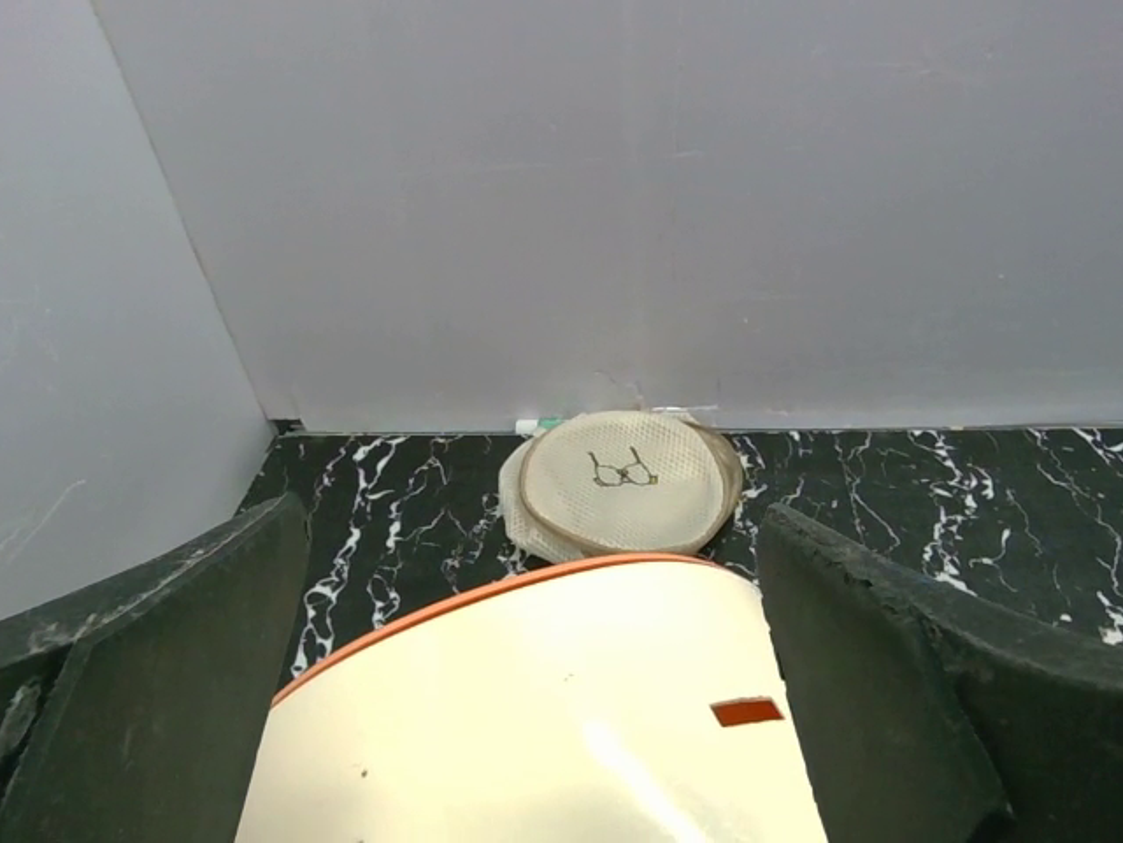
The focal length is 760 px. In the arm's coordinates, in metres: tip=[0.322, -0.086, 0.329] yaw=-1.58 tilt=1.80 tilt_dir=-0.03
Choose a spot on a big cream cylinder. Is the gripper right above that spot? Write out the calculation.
Big cream cylinder: pixel (544, 720)
Where the gripper would land: (560, 729)
Error right in the image ≈ -0.004 m
Error up in the image ≈ 0.002 m
Image right, in the arm's axes = (cos(yaw), sin(yaw)) = (cos(-1.58), sin(-1.58)) = (-0.009, -1.000)
Image up, in the arm's axes = (-sin(yaw), cos(yaw)) = (1.000, -0.009)
Move = error right * image right + error up * image up = -0.004 * (-0.009, -1.000) + 0.002 * (1.000, -0.009) = (0.002, 0.004) m
Target = tip + move = (0.322, -0.086) + (0.002, 0.004) = (0.324, -0.082) m
Distance to move = sqrt(0.002^2 + 0.004^2) = 0.004 m
Lined up (within 0.02 m)? 0.004 < 0.02, so yes
